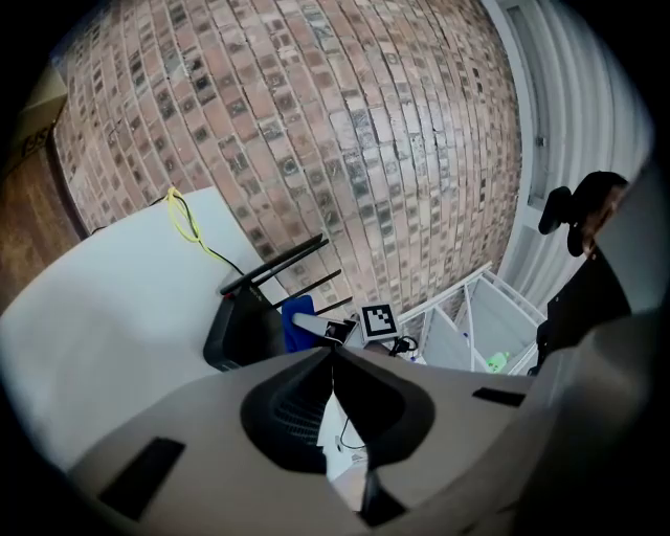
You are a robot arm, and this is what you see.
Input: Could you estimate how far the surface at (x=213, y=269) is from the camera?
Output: 11.0 inches
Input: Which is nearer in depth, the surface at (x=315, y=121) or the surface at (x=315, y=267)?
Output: the surface at (x=315, y=121)
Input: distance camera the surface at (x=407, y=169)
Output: 19.8 inches
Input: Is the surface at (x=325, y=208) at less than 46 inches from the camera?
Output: yes
